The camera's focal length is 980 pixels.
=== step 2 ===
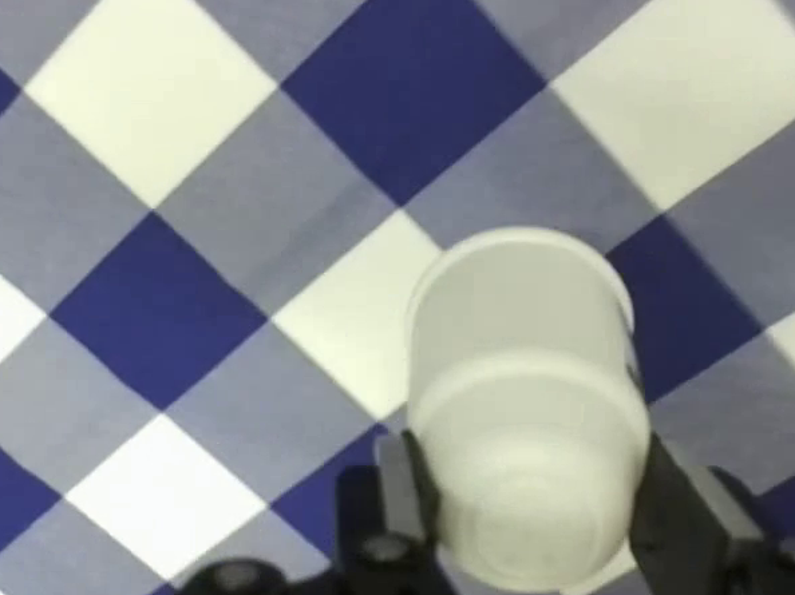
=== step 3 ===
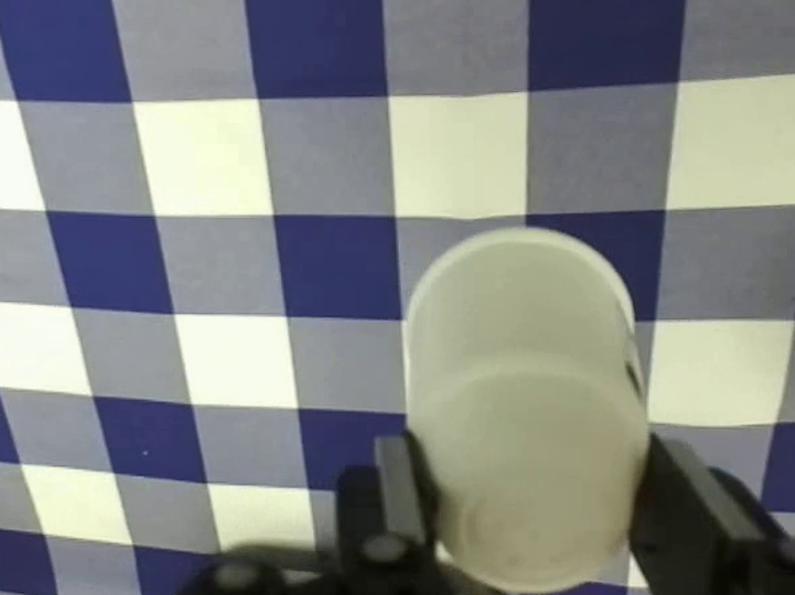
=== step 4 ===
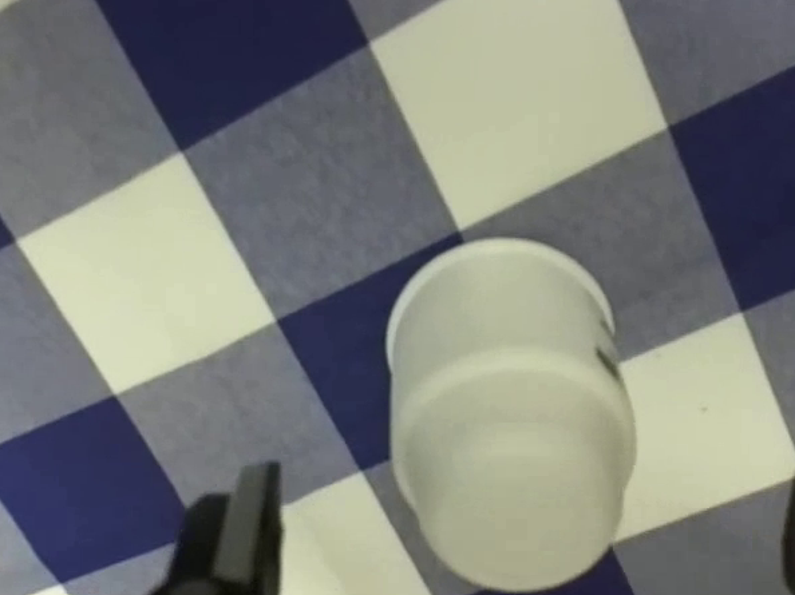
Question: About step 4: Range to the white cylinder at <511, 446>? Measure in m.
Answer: Somewhere near 0.146 m.

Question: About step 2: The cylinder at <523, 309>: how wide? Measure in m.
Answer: That'd be about 0.037 m.

